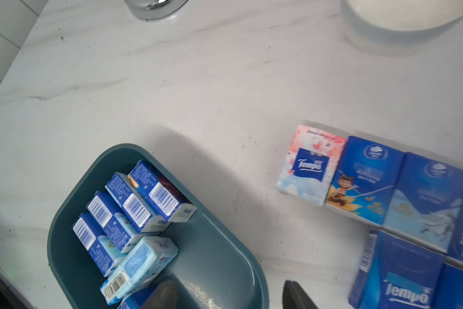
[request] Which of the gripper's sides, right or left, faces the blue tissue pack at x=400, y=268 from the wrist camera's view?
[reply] Right
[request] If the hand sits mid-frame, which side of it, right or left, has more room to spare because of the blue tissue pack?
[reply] Left
